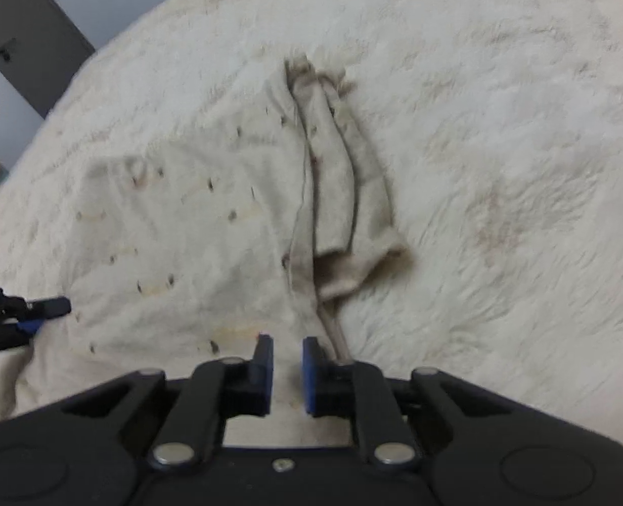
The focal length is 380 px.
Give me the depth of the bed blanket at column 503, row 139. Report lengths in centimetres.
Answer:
About 20.2 cm.
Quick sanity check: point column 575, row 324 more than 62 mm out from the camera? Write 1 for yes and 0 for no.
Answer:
1
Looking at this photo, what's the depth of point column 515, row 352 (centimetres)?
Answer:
I'd estimate 14.2 cm.
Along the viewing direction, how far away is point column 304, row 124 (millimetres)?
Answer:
248 mm.
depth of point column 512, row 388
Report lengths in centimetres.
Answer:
I'd say 13.4 cm.
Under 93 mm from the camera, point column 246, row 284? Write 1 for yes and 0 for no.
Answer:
0
